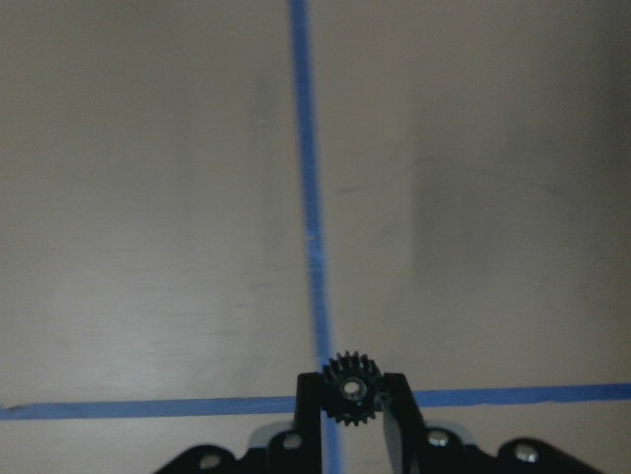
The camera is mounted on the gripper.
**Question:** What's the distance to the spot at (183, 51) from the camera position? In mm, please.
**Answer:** 238mm.

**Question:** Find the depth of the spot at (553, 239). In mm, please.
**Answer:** 245mm.

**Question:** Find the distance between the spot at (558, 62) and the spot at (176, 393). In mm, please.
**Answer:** 273mm.

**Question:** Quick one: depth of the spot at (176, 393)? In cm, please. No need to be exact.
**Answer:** 26cm.

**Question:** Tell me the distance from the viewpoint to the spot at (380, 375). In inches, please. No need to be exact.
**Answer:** 6in.

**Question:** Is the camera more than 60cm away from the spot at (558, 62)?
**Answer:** No.

